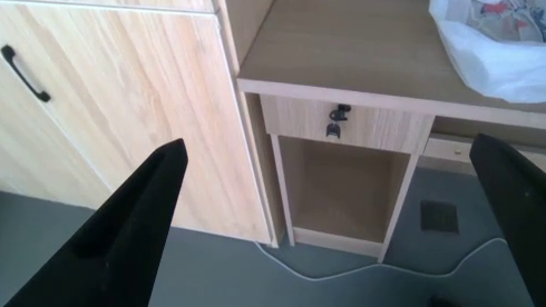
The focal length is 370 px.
the bag at pixel (x=526, y=13) / the surface at (x=462, y=67) distance	22.5cm
depth at the bag at pixel (x=526, y=13)	62.5cm
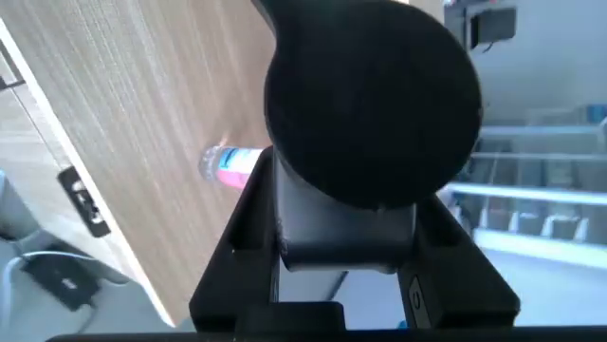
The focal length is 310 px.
the surface at (x=22, y=96) / the surface at (x=46, y=35) distance	9.4cm
depth at the surface at (x=90, y=180)	34.4cm
